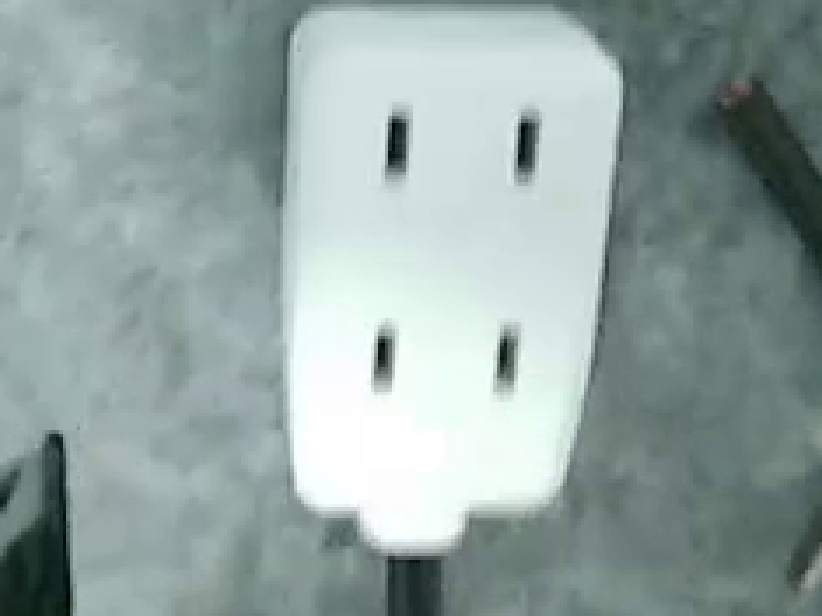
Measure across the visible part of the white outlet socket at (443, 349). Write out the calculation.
Actual size ≈ 4.6 cm
Edges: (435, 549), (457, 7)
Apparent size = √((457 - 435)² + (549 - 7)²) = 542 px
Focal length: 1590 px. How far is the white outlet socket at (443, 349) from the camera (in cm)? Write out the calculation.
Distance = focal length × actual size / apparent size = 1590 × 4.6 / 542 = 13.5 cm
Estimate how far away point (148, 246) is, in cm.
15.5
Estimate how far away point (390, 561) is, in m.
0.164
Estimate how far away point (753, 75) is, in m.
0.148
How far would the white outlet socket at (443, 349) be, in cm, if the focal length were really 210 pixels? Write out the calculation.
Distance = focal length × actual size / apparent size = 210 × 4.6 / 542 = 1.8 cm
